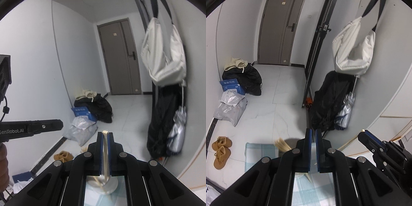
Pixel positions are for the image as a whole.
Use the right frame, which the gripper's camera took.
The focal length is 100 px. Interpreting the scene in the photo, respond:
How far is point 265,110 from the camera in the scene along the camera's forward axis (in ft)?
3.667

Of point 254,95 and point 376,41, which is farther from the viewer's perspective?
point 254,95

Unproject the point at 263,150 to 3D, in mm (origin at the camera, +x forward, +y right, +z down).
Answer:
(392, -222, 225)

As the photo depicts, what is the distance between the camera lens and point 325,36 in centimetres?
71.4

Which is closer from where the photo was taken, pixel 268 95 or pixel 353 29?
pixel 353 29

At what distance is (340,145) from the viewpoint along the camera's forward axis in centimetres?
59.8

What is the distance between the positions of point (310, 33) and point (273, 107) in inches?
72.66

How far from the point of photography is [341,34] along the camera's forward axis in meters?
0.335

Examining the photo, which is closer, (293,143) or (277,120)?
(293,143)

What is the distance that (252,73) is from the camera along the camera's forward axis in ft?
3.504

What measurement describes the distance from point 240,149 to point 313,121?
757mm

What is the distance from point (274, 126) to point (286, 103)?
15.31 inches

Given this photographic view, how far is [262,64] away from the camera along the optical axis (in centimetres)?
216.8

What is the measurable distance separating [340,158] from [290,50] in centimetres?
245.5

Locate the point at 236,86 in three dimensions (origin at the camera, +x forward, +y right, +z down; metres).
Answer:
(0.966, -0.914, -0.222)

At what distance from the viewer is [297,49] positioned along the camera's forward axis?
2093 mm

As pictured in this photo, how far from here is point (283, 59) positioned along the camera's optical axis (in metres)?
2.227
